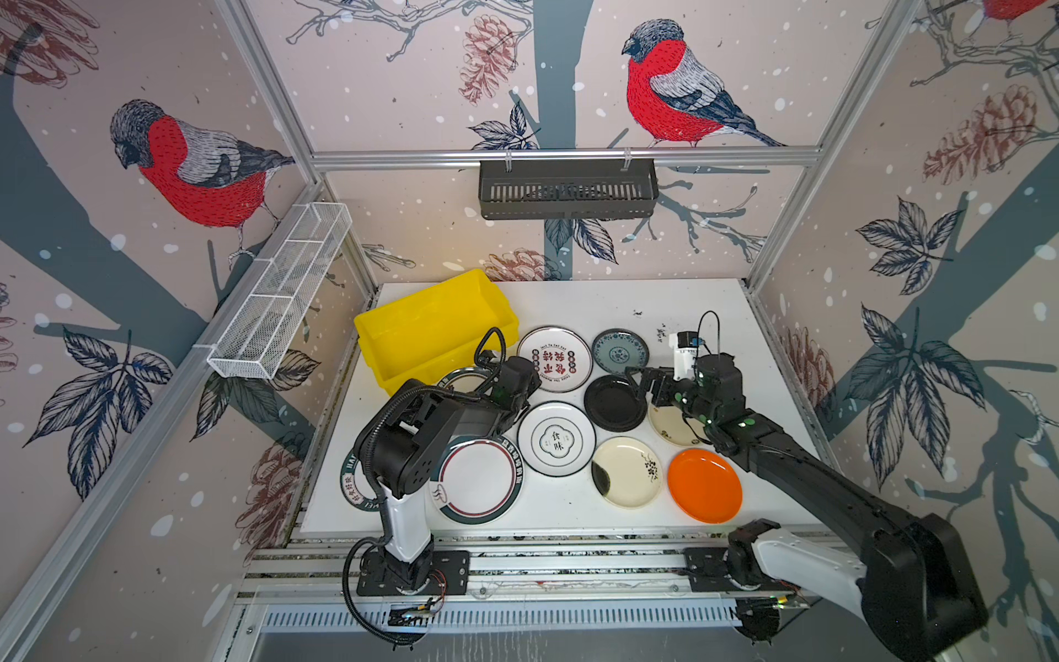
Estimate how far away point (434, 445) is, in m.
0.50
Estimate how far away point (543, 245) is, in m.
1.20
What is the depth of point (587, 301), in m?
1.23
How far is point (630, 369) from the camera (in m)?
0.80
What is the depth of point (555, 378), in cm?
101.5
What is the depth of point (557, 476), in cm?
84.5
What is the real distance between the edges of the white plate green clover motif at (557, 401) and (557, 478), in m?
0.17
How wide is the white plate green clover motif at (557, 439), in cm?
18.1
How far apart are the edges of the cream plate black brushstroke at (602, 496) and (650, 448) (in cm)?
15.1
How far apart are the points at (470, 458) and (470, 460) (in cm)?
1.0
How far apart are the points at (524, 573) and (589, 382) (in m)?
0.44
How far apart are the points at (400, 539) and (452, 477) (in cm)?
26.1
